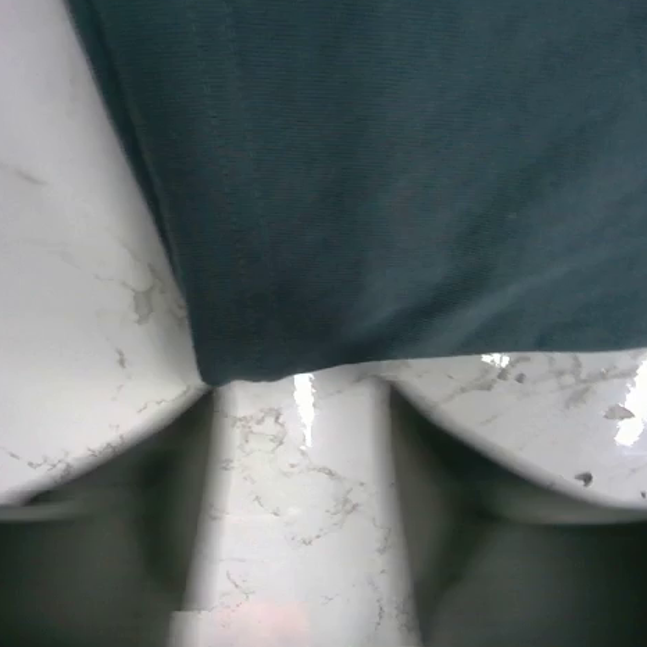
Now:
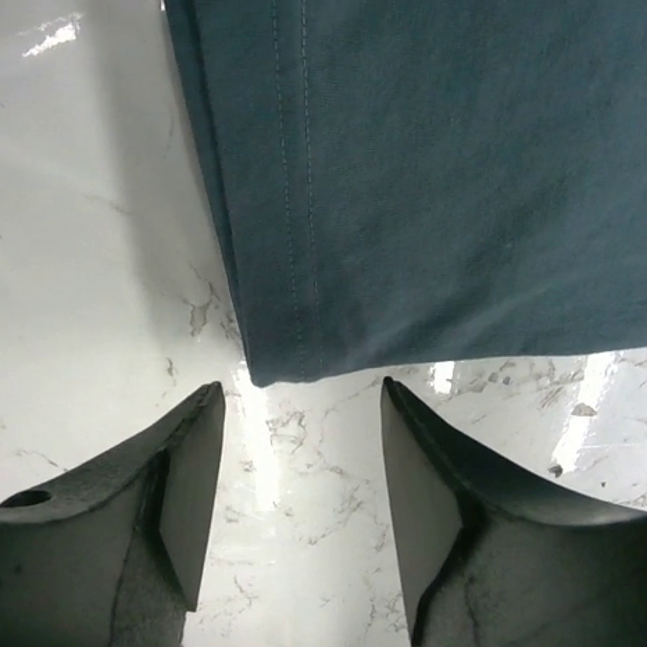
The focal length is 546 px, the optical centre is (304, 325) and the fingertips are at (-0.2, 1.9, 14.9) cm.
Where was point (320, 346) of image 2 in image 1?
[279, 340]
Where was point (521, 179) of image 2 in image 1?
[527, 130]
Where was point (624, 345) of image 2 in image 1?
out of view
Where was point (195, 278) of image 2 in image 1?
[131, 259]
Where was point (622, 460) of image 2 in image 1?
out of view
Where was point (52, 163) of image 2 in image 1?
out of view
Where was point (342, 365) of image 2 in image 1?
[311, 361]
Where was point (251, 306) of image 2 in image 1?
[194, 293]
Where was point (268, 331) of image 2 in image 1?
[216, 322]
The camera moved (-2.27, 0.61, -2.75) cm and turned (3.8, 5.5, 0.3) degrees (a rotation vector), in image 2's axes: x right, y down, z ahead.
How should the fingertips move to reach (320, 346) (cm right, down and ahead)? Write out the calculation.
Same point in image 1: (279, 340)
Lens distortion: small
Without the rotation = (279, 340) rotated by (-3.8, -5.5, -0.3) degrees = (226, 377)
Disparity in x = 226 - 320 = -94 px
Pixels from centre = 226 - 304 = -78 px
Depth = (focal length × move right - pixels from centre × move ahead) / disparity = (546 × (-2.27) - (-78) × (-2.75)) / (-94) = (-1239.42 - 214.5) / (-94) = -1453.92 / (-94) = 15.5 cm
Right of the camera = (x - centre x) × depth / focal length = (320 - 304) × 15.5 / 546 = 0.5 cm
Down from the camera = (y - centre y) × depth / focal length = (346 - 325) × 15.5 / 546 = 0.6 cm
Offset = (right, down, depth) - fingertips = (0.5, 0.6, 15.5) - (-0.2, 1.9, 14.9) = (0.7, -1.3, 0.6) cm
Is that point where the fingertips would close? maybe
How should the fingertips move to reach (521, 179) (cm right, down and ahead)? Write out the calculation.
Same point in image 1: (527, 130)
Lens distortion: small
Without the rotation = (527, 130) rotated by (-3.8, -5.5, -0.3) degrees = (463, 175)
Disparity in x = 463 - 521 = -58 px
Pixels from centre = 463 - 304 = 159 px
Depth = (focal length × move right - pixels from centre × move ahead) / disparity = (546 × (-2.27) - 159 × (-2.75)) / (-58) = (-1239.42 - (-437.25)) / (-58) = -802.17 / (-58) = 13.8 cm
Right of the camera = (x - centre x) × depth / focal length = (521 - 304) × 13.8 / 546 = 5.5 cm
Down from the camera = (y - centre y) × depth / focal length = (179 - 325) × 13.8 / 546 = -3.7 cm
Offset = (right, down, depth) - fingertips = (5.5, -3.7, 13.8) - (-0.2, 1.9, 14.9) = (5.7, -5.6, -1.1) cm
Is that point where the fingertips would close? no
